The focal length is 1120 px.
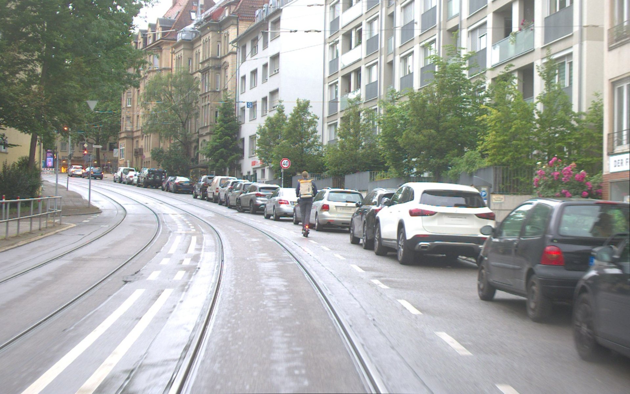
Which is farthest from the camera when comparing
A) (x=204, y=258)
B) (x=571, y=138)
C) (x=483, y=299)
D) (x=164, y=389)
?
(x=571, y=138)

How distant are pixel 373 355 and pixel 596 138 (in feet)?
91.7

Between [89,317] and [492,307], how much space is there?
5056 millimetres

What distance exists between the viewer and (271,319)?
12199mm

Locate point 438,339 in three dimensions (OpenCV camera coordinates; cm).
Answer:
(123, 142, 1099)

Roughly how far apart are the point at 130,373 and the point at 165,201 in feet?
198

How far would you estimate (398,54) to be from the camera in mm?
65920

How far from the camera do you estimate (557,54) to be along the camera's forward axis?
134ft

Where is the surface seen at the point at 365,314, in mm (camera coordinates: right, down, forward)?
(585, 1354, 12589)

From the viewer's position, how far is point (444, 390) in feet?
26.8

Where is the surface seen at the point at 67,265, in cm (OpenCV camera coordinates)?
(-418, 123, 1913)

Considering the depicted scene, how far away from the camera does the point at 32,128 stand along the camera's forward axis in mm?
56567

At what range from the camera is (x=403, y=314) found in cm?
1300

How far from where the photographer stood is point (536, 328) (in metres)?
12.1

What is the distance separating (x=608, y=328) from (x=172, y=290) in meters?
7.09

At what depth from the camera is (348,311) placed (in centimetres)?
1301

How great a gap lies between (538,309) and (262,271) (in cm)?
639

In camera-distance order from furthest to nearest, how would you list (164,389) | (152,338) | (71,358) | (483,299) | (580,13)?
(580,13) > (483,299) > (152,338) > (71,358) > (164,389)

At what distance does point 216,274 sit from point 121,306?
408 cm

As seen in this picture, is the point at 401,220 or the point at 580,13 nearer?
the point at 401,220

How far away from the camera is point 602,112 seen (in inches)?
1448

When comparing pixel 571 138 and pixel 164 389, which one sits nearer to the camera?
pixel 164 389

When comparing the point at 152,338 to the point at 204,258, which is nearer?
the point at 152,338
